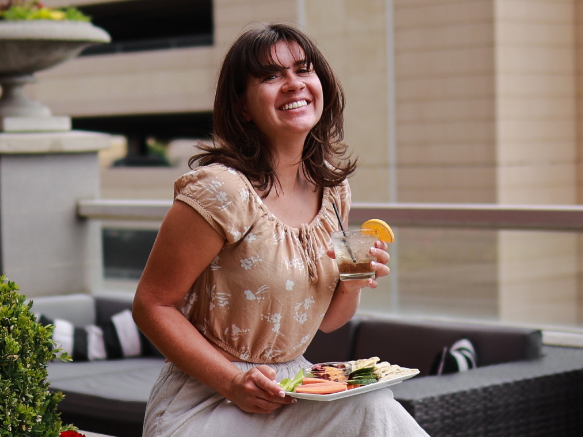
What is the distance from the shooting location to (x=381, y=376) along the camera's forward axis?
2.80 metres

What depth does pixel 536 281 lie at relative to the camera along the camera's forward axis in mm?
7282

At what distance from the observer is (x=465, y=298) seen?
722 cm

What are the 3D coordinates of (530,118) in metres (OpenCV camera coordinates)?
(4.60, -1.94, 22.19)

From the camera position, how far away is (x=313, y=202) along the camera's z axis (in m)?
3.10

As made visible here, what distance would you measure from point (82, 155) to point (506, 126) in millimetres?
14984

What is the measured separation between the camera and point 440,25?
72.7 ft

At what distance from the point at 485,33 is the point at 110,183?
511 inches

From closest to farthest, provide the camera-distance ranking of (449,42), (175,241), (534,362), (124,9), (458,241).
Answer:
(175,241) → (534,362) → (458,241) → (449,42) → (124,9)

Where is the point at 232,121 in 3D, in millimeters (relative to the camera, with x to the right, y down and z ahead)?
(-157, -256, 2981)

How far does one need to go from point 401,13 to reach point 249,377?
20664mm

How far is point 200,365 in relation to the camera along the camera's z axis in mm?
2806

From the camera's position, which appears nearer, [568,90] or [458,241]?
[458,241]

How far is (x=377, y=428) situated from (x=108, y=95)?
29.0m

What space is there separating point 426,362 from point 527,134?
683 inches

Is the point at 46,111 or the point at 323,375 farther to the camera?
the point at 46,111

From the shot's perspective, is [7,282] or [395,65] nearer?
[7,282]

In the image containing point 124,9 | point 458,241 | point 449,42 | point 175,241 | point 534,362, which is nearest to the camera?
point 175,241

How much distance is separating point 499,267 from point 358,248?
4885 millimetres

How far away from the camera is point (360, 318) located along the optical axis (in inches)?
224

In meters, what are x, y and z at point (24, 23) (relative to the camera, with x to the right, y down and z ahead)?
(-1.82, -1.33, 7.59)

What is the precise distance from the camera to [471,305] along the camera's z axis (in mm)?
7141

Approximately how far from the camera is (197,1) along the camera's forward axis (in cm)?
3013
